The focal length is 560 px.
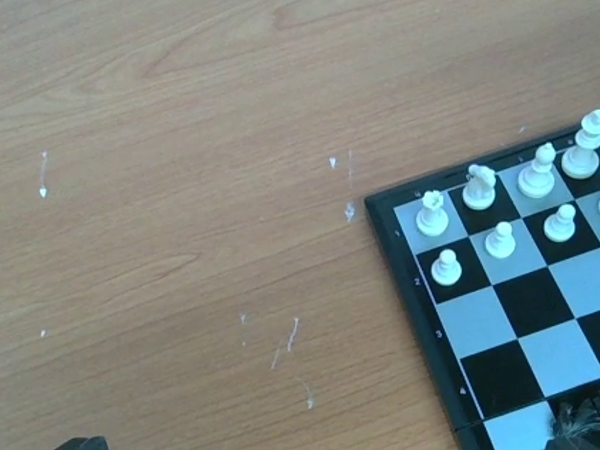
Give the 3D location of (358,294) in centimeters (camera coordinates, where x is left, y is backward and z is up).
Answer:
(-3.4, -32.0, -4.0)

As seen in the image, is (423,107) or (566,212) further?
(423,107)

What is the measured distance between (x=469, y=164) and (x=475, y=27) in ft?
0.422

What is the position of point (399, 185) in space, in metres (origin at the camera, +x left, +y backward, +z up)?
(-0.059, -0.329, 0.023)

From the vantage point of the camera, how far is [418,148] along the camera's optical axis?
0.360 m

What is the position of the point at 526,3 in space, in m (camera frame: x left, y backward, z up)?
(-0.161, -0.401, 0.157)

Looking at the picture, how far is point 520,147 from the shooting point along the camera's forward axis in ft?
1.072

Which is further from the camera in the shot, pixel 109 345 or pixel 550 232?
pixel 109 345

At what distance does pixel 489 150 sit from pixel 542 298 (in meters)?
0.109

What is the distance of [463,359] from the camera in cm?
27.5

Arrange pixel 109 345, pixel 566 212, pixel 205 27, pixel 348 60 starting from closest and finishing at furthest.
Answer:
pixel 566 212 < pixel 109 345 < pixel 348 60 < pixel 205 27

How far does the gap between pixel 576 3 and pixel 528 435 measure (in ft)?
0.994

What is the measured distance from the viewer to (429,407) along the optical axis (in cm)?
28.2

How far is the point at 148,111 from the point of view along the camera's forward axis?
1.371 ft

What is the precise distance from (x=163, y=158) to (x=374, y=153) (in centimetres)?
14.6

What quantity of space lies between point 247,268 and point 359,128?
0.120m

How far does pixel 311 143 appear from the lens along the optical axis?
1.238 ft

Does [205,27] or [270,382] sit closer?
[270,382]

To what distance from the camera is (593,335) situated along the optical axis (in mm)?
268

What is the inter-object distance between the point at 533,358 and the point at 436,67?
0.213 m

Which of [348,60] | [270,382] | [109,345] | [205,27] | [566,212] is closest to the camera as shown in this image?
[566,212]

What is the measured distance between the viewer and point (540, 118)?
0.354 meters

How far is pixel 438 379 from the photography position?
0.274m
